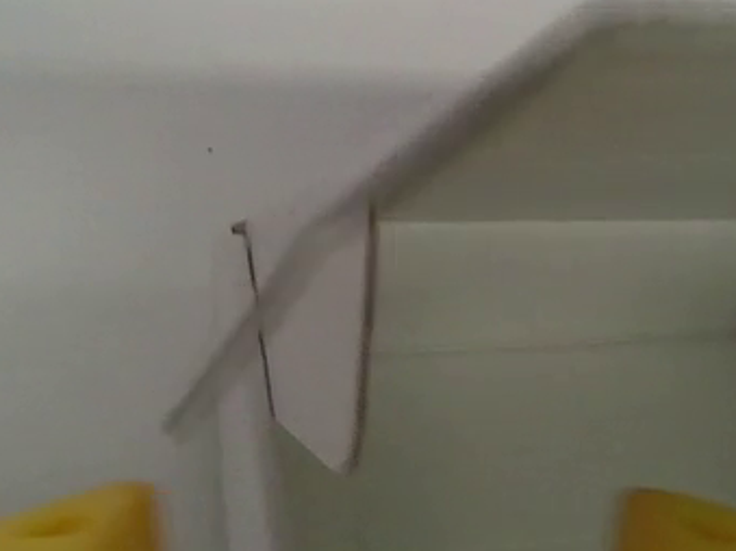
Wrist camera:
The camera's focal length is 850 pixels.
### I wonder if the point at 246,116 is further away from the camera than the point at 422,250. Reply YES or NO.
YES.

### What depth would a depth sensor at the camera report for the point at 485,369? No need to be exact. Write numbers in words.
Eight inches.

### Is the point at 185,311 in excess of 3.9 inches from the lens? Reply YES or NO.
YES.

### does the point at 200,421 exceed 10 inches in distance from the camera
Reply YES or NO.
NO.

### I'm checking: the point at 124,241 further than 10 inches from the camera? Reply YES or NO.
NO.

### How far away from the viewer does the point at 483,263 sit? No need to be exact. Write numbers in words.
Seven inches.

